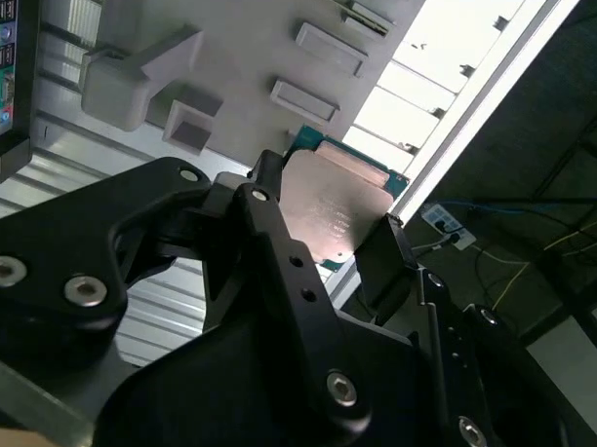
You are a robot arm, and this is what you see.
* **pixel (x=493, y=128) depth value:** 1172mm.
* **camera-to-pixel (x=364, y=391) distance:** 63mm.
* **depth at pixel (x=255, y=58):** 309mm.
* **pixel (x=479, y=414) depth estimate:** 72mm.
